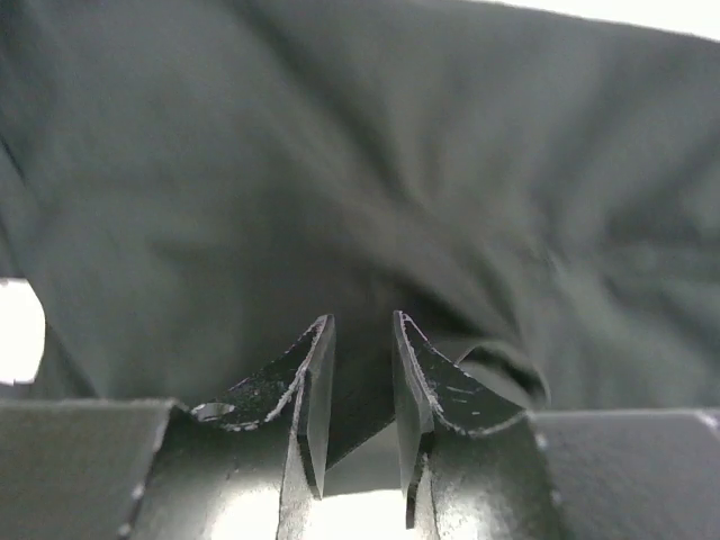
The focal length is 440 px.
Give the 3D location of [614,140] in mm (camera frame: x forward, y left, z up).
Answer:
(184, -105, 55)

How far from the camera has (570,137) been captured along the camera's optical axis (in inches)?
7.07

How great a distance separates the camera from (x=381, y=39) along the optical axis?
147 millimetres

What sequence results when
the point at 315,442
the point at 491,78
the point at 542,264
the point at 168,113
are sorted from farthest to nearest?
the point at 542,264 > the point at 491,78 > the point at 168,113 > the point at 315,442

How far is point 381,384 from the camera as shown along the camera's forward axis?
0.551 feet

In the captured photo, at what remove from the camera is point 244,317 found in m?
0.159

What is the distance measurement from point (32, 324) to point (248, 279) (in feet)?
0.235

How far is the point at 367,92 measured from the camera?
15.0 cm

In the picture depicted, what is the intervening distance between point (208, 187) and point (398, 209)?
0.220 feet

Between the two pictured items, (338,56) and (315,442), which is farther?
(338,56)

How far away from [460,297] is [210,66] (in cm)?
12.1

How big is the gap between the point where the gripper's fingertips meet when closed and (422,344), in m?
0.038

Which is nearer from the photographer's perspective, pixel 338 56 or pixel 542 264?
pixel 338 56

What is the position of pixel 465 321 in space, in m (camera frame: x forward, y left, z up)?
(0.178, -0.040, -0.020)

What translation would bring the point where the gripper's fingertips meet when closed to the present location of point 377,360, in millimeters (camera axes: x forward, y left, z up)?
(19, -6, -15)

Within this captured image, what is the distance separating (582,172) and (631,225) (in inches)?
1.41

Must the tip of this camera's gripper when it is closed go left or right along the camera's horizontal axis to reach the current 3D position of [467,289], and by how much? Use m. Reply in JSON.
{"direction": "right", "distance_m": 0.042}

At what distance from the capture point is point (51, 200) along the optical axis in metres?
0.137

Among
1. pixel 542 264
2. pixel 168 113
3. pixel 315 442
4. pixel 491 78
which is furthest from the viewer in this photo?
pixel 542 264

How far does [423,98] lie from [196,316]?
11.2 centimetres

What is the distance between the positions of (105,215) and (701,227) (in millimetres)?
245

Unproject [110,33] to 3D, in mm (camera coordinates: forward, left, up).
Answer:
(127, 75, 70)

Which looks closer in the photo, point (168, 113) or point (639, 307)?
point (168, 113)

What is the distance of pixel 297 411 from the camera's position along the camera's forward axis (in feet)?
0.252

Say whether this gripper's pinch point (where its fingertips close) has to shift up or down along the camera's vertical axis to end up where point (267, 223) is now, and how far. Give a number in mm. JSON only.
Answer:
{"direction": "up", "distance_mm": 35}

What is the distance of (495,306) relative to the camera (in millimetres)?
184

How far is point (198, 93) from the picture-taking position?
13.8 centimetres
